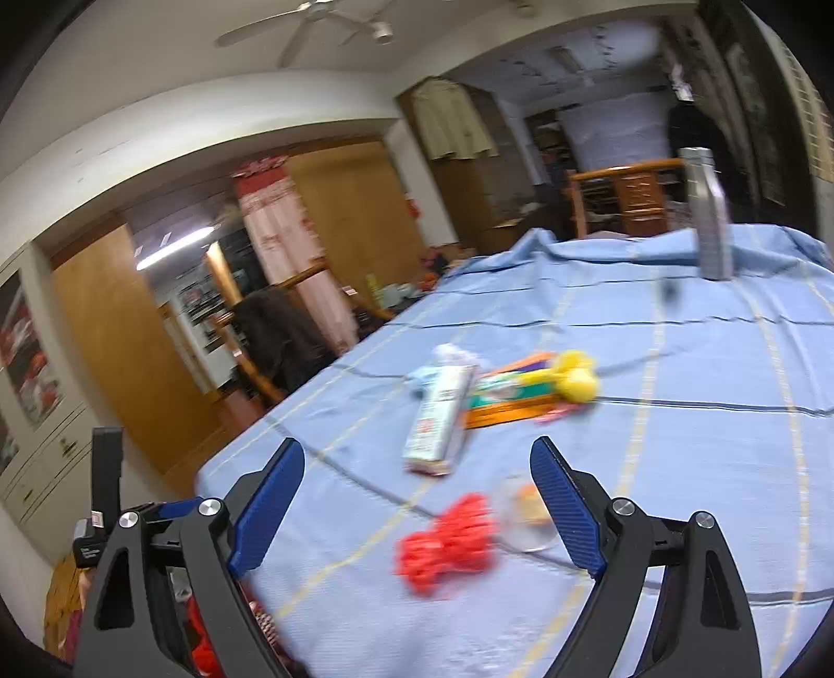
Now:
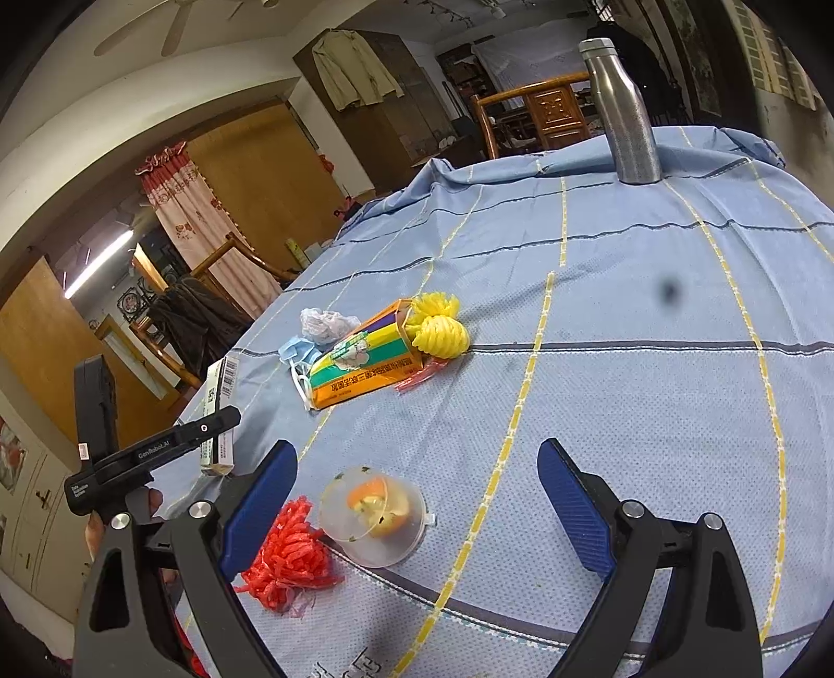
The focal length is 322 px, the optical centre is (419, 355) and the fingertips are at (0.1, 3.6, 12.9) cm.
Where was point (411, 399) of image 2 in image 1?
[548, 430]
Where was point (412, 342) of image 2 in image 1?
[554, 386]
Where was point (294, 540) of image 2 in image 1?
[475, 524]
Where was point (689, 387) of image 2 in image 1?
[745, 434]
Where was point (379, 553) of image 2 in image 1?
[532, 539]
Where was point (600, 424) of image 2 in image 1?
[689, 454]
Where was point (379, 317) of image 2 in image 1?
[527, 363]
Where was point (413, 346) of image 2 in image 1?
[555, 389]
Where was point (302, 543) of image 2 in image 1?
[478, 527]
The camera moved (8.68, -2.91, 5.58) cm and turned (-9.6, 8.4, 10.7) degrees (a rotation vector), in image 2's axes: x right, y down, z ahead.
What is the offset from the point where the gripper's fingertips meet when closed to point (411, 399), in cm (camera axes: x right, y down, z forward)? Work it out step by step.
Match in image 1: (548, 430)
Lens distortion: too large to triangulate
Depth by eye ~ 22.7 cm
Right of the camera = (x - centre x) * depth / focal length = (411 - 419) * 22.7 / 322 = -0.6 cm
Down from the camera = (y - centre y) * depth / focal length = (399 - 355) * 22.7 / 322 = 3.1 cm
From the fingertips = (right, down, depth) - fingertips = (-0.6, 3.1, 22.7) - (0.1, 3.6, 12.9) = (-0.7, -0.5, 9.8) cm
Between the fingers? no
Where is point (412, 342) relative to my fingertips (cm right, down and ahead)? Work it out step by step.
Match in image 1: (554, 386)
Lens distortion: too large to triangulate
Depth by eye ~ 23.4 cm
Right of the camera = (x - centre x) * depth / focal length = (412 - 419) * 23.4 / 322 = -0.5 cm
Down from the camera = (y - centre y) * depth / focal length = (342 - 355) * 23.4 / 322 = -0.9 cm
From the fingertips = (right, down, depth) - fingertips = (-0.5, -0.9, 23.4) - (0.1, 3.6, 12.9) = (-0.6, -4.5, 10.5) cm
Between the fingers? no
